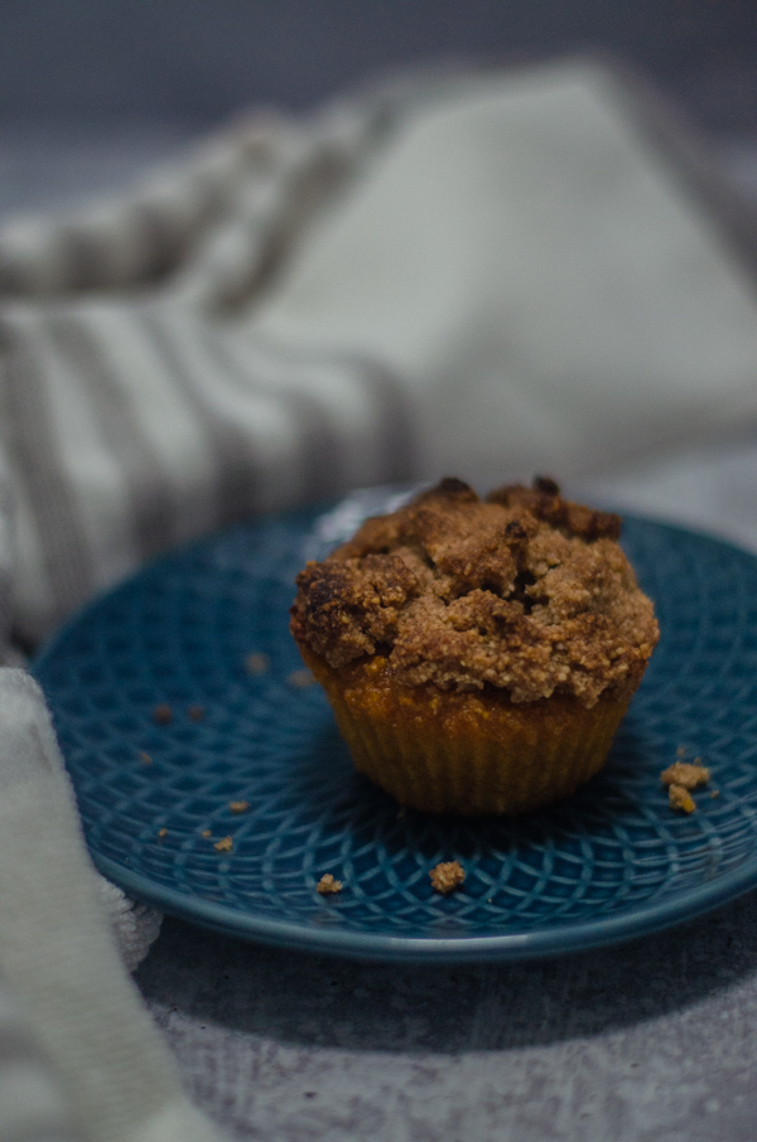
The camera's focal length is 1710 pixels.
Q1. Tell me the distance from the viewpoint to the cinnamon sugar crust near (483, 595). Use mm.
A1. 333 millimetres.

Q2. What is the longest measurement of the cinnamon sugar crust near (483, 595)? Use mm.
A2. 70 millimetres.

